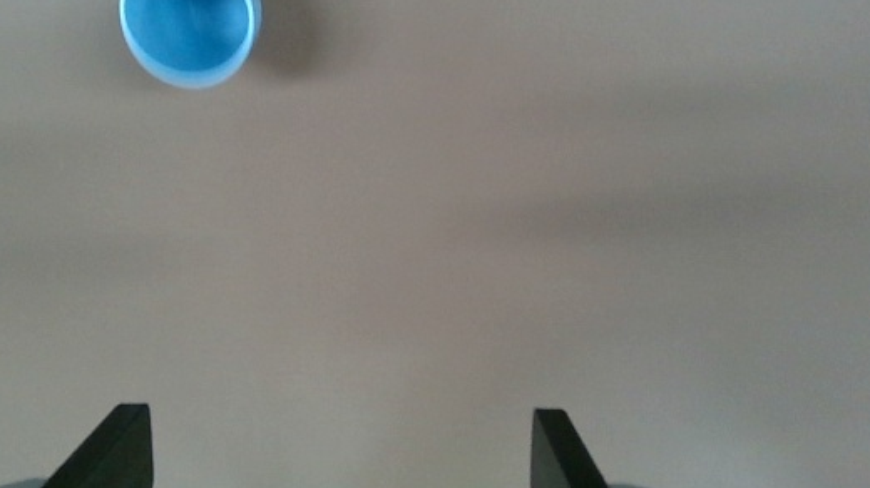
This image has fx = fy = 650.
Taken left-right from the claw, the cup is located 13.4 cm to the left.
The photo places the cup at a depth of 47.0 cm.
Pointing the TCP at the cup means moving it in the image up.
